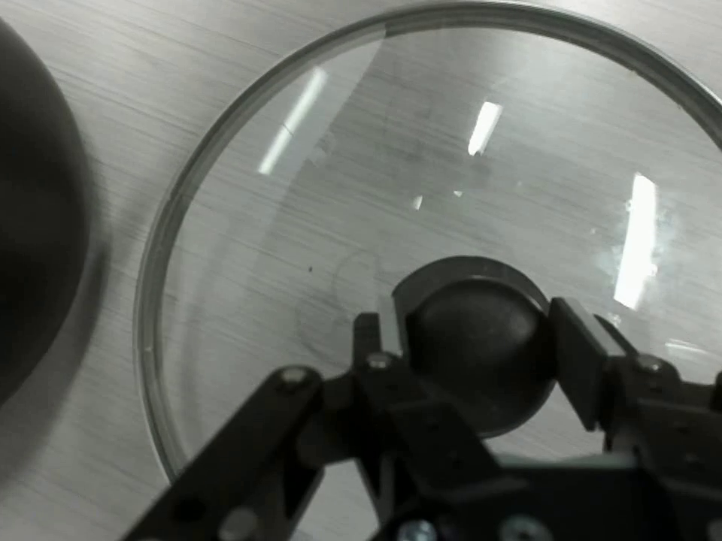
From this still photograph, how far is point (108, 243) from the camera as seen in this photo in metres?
0.298

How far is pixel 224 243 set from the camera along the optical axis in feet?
0.912

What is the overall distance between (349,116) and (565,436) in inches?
7.29

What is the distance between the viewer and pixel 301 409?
0.108 metres

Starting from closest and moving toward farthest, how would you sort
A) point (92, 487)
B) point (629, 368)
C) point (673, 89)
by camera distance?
point (629, 368) < point (673, 89) < point (92, 487)

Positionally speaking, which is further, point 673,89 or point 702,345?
point 702,345

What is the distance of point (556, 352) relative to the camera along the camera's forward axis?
0.164m

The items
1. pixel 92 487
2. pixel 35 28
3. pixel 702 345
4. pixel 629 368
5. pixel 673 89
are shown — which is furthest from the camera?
pixel 35 28

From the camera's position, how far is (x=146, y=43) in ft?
0.995

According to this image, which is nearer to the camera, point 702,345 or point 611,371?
point 611,371

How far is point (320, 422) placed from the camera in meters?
0.113

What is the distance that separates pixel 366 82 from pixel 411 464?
0.219 meters

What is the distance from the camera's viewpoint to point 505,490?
79 millimetres

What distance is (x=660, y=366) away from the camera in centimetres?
12.4

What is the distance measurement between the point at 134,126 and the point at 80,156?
0.042m

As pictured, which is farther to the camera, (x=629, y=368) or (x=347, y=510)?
(x=347, y=510)

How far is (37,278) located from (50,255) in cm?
1.1

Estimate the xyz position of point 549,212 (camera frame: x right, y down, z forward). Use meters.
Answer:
(0.091, -0.028, 0.266)

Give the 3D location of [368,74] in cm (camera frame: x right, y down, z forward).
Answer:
(0.4, -9.6, 27.0)

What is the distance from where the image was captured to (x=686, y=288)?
9.99 inches

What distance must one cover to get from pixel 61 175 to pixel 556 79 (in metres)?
0.232

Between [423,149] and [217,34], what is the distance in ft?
0.423

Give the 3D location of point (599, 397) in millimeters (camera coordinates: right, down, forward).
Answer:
(59, 31, 134)
